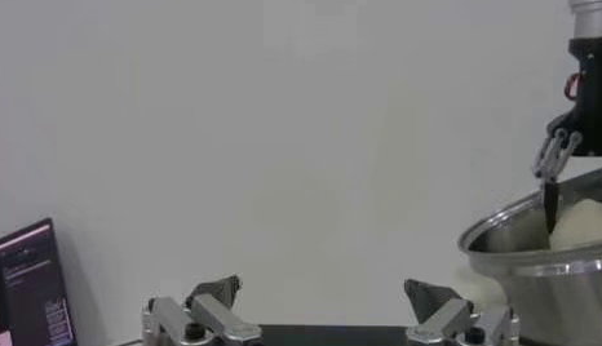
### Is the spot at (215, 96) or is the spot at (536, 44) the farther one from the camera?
the spot at (215, 96)

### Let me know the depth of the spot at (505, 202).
0.665 meters

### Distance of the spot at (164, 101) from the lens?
0.805 meters

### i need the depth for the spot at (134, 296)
0.803 meters

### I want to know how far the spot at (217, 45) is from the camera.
0.783 meters

